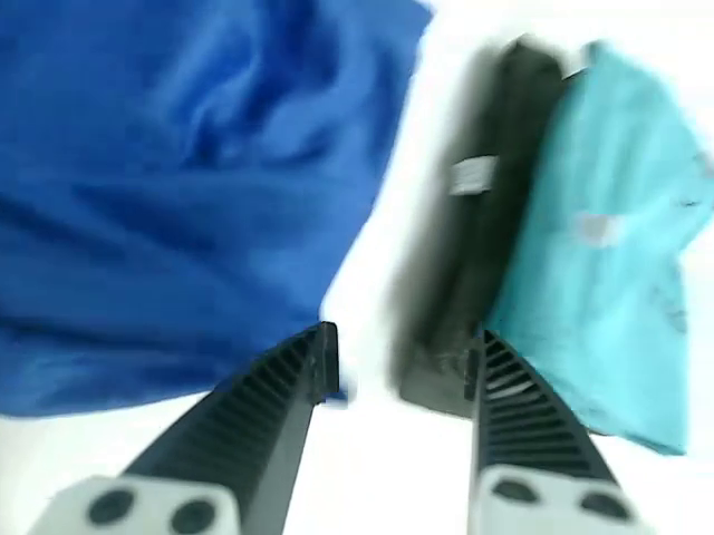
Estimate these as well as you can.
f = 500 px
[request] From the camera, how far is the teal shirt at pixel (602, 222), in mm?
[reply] 186
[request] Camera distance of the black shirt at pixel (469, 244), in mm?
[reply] 211
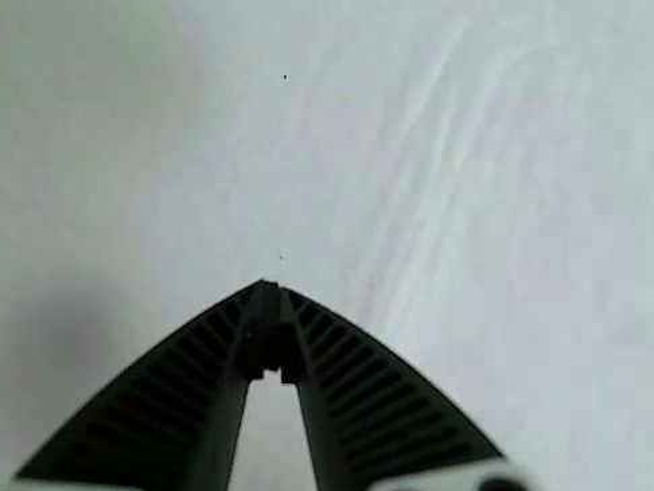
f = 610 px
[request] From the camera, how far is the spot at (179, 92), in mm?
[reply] 208
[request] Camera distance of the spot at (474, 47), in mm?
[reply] 198
